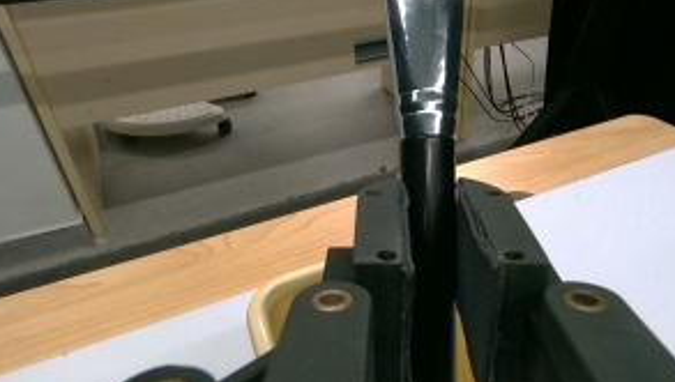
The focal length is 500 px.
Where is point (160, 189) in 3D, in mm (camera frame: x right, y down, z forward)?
(-557, -3, 1635)

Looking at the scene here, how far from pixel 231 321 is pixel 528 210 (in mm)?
235

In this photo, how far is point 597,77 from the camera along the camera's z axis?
1339mm

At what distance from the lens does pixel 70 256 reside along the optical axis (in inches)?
53.99

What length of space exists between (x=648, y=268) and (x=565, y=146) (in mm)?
206

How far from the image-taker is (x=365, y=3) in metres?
1.39

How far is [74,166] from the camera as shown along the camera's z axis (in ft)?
4.39

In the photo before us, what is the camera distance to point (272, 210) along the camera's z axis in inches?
59.10

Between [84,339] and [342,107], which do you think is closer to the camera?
[84,339]

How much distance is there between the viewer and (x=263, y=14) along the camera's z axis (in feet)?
4.30

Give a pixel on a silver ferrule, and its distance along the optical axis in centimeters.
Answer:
(422, 44), 9.1 centimeters

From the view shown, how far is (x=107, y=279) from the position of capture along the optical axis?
1.251 feet

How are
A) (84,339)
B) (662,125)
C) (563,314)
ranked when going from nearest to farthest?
(563,314) → (84,339) → (662,125)

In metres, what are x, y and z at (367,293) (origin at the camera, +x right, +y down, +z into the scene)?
(0.004, 0.015, 0.071)

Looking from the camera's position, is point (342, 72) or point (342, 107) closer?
point (342, 72)

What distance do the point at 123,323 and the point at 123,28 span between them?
1.05 metres

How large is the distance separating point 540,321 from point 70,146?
147.9 cm

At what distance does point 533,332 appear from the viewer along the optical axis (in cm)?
7.3

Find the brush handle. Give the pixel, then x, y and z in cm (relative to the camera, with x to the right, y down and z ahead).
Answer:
(427,298), at (1.7, 2.0, 9.1)
